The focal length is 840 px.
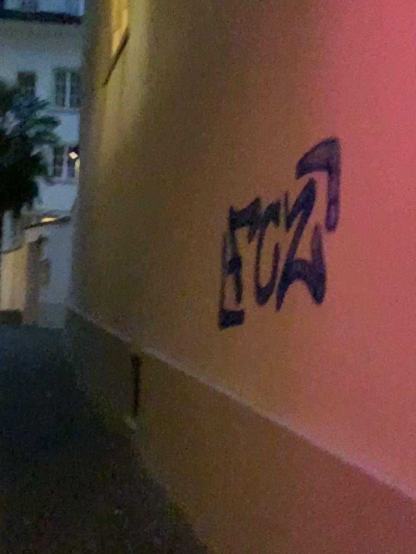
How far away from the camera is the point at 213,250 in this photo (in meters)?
4.22

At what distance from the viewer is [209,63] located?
14.7ft

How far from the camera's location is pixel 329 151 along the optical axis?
2.82m

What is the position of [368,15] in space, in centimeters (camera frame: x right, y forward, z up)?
(48, 257, 78)

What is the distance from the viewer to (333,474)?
2.56 meters

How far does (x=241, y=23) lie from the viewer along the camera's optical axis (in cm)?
393

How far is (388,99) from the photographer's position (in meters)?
2.41

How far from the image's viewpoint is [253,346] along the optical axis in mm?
3516

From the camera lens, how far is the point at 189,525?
4256 mm

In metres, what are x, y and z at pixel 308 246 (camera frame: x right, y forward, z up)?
(0.35, 2.95, 0.10)

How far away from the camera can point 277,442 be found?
305 centimetres

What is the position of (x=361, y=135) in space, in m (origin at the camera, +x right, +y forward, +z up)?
(0.46, 2.60, 0.43)
